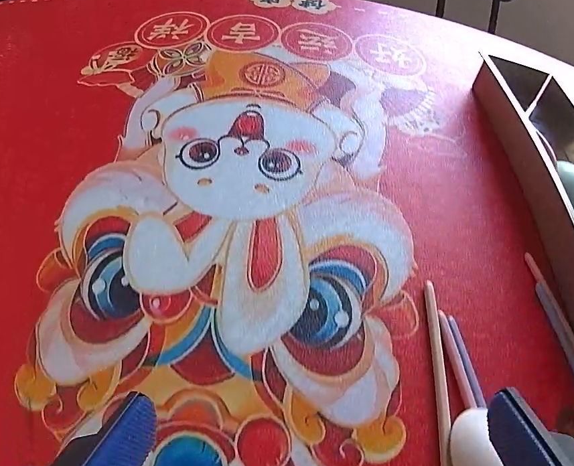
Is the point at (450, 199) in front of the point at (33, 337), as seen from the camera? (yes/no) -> no
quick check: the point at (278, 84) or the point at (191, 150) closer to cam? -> the point at (191, 150)
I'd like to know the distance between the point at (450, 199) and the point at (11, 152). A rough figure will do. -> 0.32 m
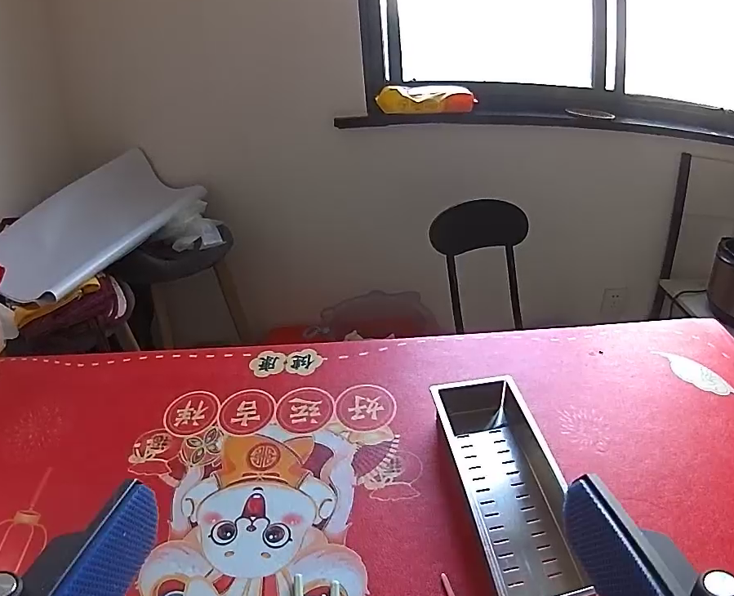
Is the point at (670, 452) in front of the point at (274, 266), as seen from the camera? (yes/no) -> yes
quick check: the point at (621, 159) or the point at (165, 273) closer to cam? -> the point at (165, 273)
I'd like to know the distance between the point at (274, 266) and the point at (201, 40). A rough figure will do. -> 0.67 m
